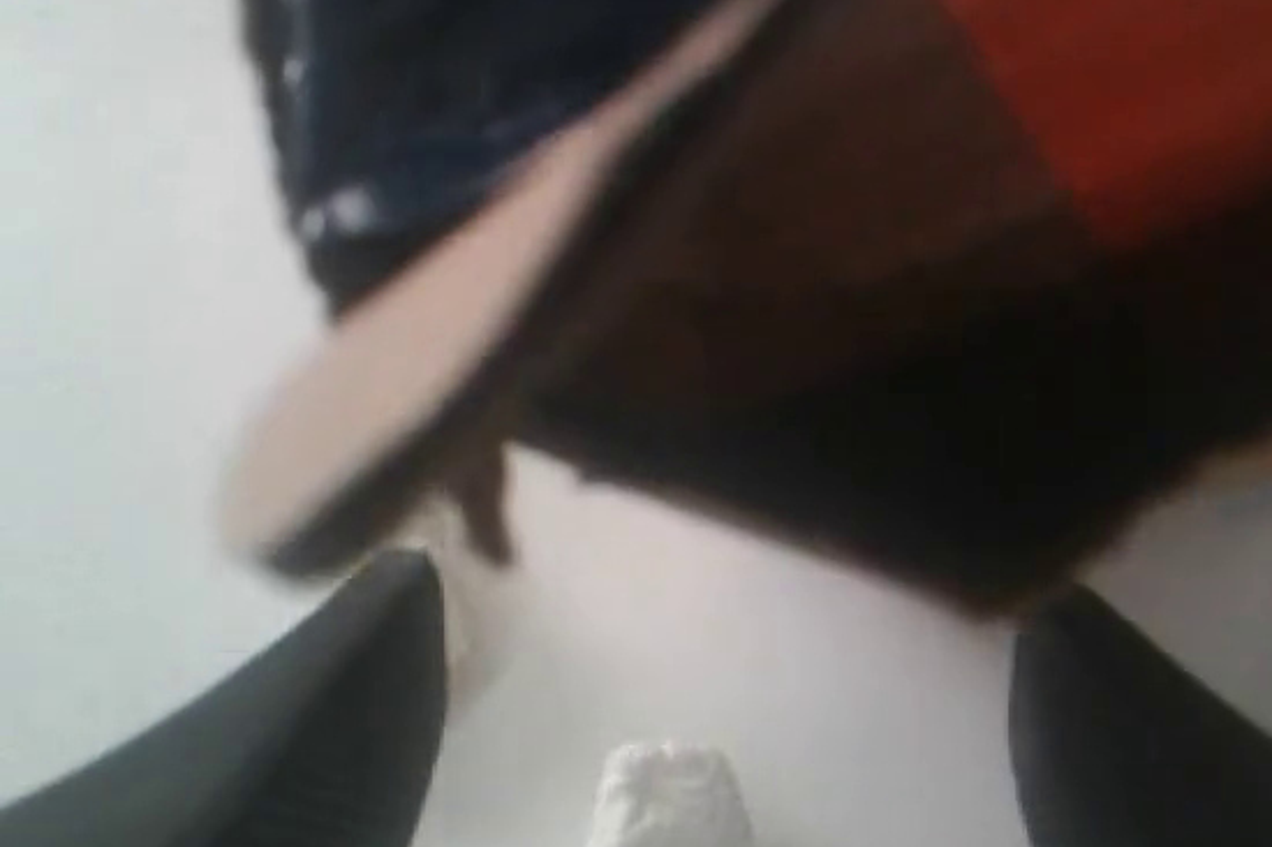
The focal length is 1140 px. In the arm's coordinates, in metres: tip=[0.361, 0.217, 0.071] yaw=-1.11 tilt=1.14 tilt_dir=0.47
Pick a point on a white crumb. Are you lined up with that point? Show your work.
White crumb: at (660, 831)
Where the gripper would land, going straight down: (726, 808)
Error right in the picture ≈ -0.009 m
Error up in the picture ≈ -0.003 m
Picture right, in the arm's axes = (cos(yaw), sin(yaw)) = (cos(-1.11), sin(-1.11)) = (0.445, -0.896)
Picture up, in the arm's axes = (-sin(yaw), cos(yaw)) = (0.896, 0.445)
Move = error right × picture right + error up × picture up = -0.009 × (0.445, -0.896) + (-0.003) × (0.896, 0.445) = (-0.007, 0.007) m
Goal = tip + move = (0.361, 0.217) + (-0.007, 0.007) = (0.354, 0.224) m
Length of the move = √((-0.007)² + 0.007²) = 0.010 m
Lined up (within 0.02 m)? 0.010 < 0.02, so yes
